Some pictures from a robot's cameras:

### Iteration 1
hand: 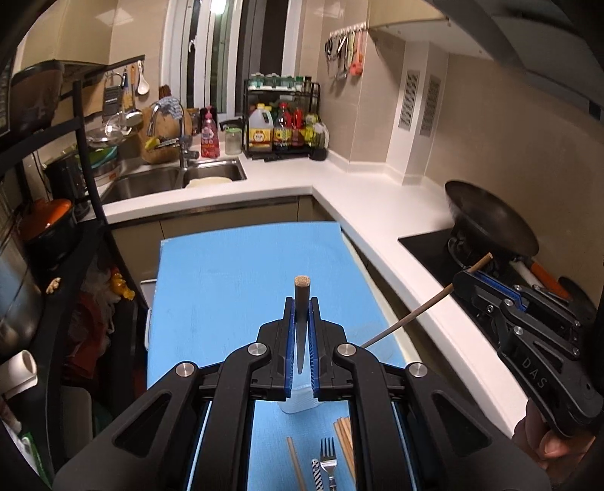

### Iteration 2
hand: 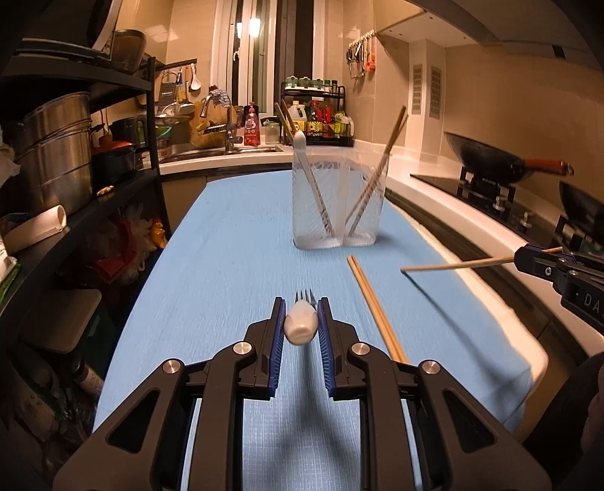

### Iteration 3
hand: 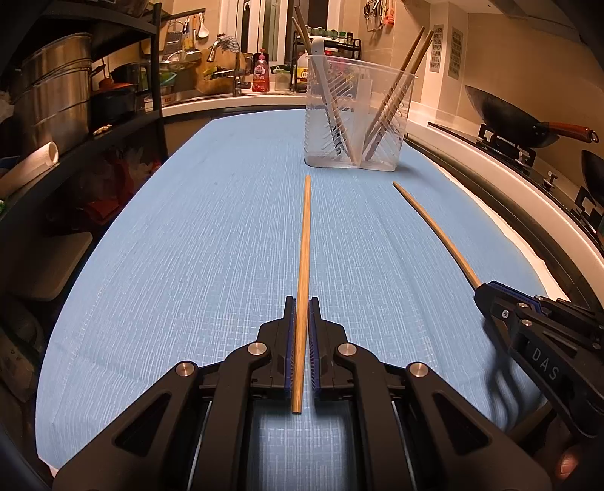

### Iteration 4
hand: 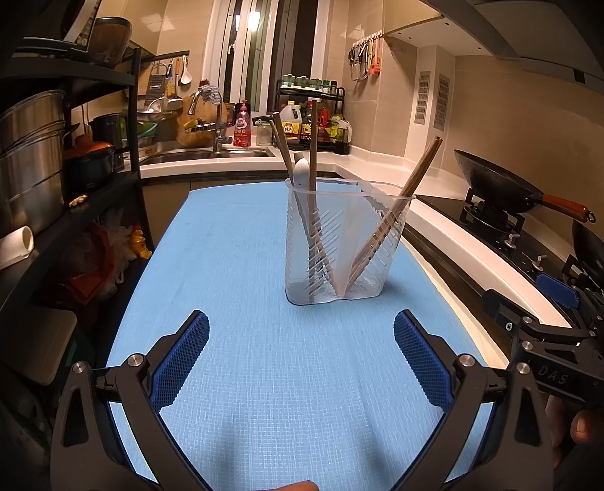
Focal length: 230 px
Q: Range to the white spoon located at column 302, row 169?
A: About 21.1 centimetres.
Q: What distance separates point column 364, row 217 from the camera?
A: About 25.1 centimetres.
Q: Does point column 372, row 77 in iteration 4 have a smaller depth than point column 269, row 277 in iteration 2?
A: No.
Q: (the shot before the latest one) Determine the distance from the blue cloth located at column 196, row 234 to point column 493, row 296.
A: About 23.3 centimetres.
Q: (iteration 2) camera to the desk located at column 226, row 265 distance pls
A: About 32.1 centimetres.
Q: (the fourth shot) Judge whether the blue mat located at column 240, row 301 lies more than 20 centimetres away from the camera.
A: Yes.
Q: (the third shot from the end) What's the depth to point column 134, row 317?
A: About 21.6 centimetres.
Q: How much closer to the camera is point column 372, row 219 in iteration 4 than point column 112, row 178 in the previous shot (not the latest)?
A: 27.0 centimetres.
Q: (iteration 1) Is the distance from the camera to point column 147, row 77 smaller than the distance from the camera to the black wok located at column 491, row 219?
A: No.
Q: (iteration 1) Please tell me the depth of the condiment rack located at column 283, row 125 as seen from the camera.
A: About 107.0 centimetres.
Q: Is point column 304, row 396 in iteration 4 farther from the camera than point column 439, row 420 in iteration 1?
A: Yes.
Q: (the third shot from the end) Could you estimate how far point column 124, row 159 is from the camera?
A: About 59.0 centimetres.
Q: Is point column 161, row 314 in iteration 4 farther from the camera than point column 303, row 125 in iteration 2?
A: No.
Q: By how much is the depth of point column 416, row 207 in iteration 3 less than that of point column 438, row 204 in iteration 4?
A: 34.3 centimetres.
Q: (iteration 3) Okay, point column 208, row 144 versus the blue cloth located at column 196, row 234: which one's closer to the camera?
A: The blue cloth located at column 196, row 234.
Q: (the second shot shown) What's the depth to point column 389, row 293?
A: About 27.4 centimetres.
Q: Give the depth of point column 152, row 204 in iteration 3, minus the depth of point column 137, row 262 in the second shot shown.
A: -52.8 centimetres.
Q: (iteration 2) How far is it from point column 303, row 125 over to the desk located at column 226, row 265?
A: About 117.9 centimetres.
